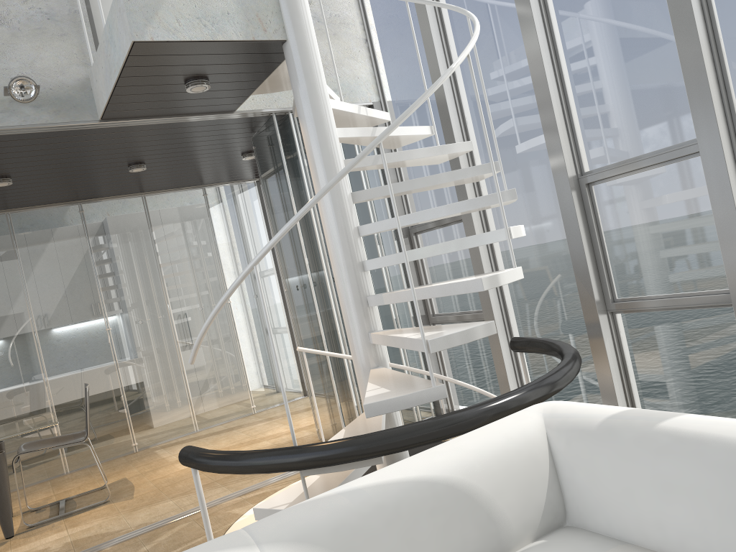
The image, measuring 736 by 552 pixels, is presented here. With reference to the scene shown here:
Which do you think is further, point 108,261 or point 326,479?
point 108,261

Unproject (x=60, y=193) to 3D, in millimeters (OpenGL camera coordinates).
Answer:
(-2946, 787, -6096)

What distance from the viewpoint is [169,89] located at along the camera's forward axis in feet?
12.9

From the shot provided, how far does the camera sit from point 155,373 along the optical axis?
22.6 feet

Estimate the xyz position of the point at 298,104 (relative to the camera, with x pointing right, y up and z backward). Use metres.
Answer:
(-0.39, 0.97, -3.59)

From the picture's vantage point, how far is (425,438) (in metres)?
2.54

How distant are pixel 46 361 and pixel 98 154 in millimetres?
2520

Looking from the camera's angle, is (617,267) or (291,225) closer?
(291,225)

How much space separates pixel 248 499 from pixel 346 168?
2.68 m

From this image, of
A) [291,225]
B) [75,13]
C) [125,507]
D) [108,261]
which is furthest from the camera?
[108,261]

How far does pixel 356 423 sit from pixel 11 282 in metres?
4.70

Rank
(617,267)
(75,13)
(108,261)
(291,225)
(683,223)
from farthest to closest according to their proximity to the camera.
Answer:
(108,261)
(75,13)
(617,267)
(683,223)
(291,225)

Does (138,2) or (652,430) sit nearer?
(652,430)

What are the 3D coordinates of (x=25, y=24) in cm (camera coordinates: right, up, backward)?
(-218, 160, -406)

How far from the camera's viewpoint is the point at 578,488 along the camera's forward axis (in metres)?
2.09

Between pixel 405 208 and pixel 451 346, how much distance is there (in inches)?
108

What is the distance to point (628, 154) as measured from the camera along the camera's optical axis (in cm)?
351

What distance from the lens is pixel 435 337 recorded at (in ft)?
8.99

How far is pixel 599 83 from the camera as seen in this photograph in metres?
3.57

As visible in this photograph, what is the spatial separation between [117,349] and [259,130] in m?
3.00

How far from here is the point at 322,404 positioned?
5241 millimetres

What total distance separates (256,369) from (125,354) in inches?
57.5

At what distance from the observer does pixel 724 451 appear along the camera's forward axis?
66.9 inches
